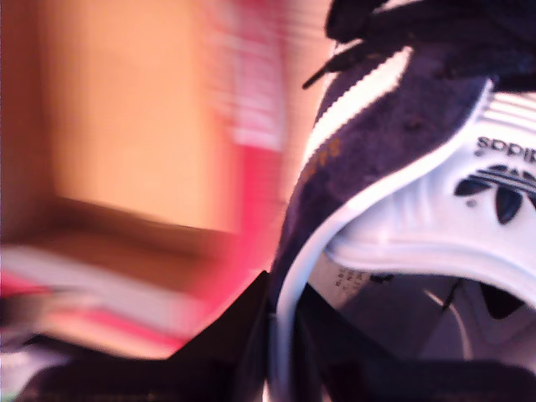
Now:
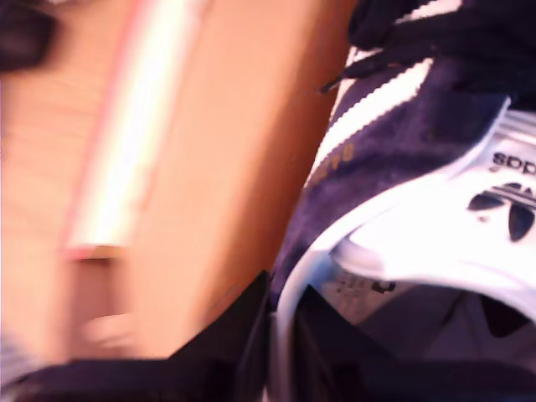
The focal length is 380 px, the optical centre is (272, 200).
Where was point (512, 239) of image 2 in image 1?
moved
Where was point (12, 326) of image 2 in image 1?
out of view
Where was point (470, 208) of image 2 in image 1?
moved
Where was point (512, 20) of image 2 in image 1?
moved
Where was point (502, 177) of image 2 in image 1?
moved
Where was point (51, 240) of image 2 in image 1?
out of view
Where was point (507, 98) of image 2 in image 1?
moved
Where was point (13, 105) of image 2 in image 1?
out of view
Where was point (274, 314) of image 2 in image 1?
moved
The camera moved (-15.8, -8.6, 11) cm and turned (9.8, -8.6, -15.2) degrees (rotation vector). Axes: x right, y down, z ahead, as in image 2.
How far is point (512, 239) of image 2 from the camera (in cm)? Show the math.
Match in image 1: it moved, so can't triangulate
Depth by eye ≈ 8.0 cm
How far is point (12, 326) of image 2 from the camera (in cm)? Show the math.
Match in image 1: out of view, so can't triangulate
Depth by eye ≈ 45.6 cm
